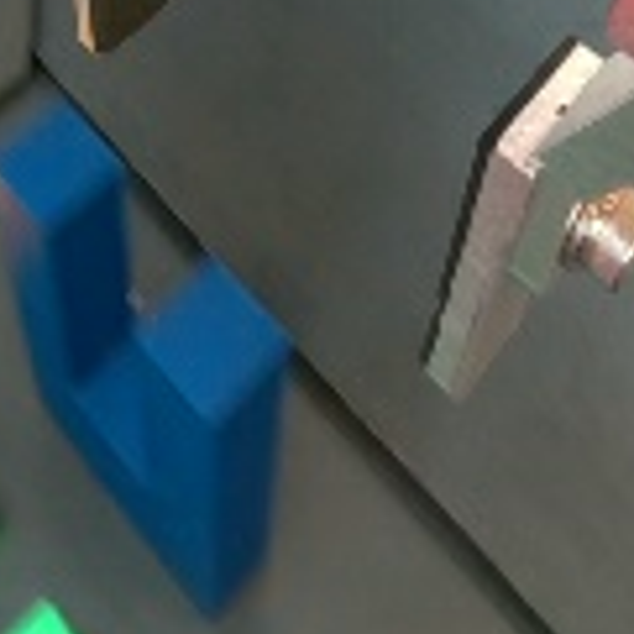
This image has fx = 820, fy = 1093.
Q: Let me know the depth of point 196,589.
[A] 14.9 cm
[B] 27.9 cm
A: B
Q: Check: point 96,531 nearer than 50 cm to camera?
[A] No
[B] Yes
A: B
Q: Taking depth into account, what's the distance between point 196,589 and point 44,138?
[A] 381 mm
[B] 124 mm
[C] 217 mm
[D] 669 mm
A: B
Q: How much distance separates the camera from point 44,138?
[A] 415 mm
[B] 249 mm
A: B
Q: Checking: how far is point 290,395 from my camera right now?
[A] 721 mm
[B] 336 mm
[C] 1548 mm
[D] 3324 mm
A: B
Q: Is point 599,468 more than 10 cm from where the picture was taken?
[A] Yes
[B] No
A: A
